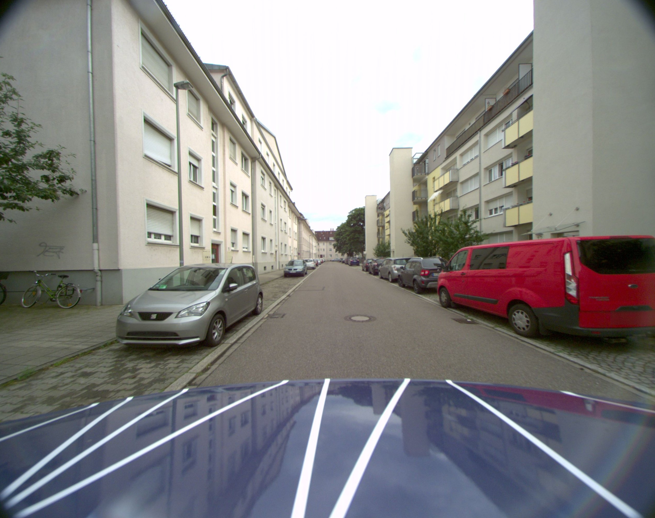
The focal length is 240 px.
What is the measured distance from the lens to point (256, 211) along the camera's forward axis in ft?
65.6

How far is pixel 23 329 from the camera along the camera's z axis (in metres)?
5.29

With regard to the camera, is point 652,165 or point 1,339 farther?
point 652,165

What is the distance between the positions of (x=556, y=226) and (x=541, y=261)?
7246mm

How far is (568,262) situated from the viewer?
12.9 ft

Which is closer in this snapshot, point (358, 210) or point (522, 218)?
point (522, 218)

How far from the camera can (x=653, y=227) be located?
803cm

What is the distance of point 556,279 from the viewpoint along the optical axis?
13.2ft

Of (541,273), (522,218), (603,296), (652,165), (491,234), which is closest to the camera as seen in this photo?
(603,296)

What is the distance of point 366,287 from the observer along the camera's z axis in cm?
1326

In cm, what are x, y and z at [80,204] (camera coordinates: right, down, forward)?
(-747, -164, 715)

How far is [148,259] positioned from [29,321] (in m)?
3.16

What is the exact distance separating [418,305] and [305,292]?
5405 mm

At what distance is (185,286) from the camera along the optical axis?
5.70 m

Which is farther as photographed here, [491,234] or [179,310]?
[491,234]

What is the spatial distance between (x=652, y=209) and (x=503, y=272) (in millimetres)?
8005

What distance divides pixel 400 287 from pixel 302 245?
43.0m

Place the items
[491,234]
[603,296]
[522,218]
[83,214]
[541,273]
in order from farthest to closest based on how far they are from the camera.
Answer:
1. [491,234]
2. [522,218]
3. [83,214]
4. [541,273]
5. [603,296]

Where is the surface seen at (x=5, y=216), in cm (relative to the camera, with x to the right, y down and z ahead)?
(-972, -127, 714)

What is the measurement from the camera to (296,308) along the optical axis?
8.00 m

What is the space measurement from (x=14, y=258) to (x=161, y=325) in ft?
25.7

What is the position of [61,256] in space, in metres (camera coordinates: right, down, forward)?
(-8.09, -0.09, 7.19)

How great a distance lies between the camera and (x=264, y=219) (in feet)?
75.4
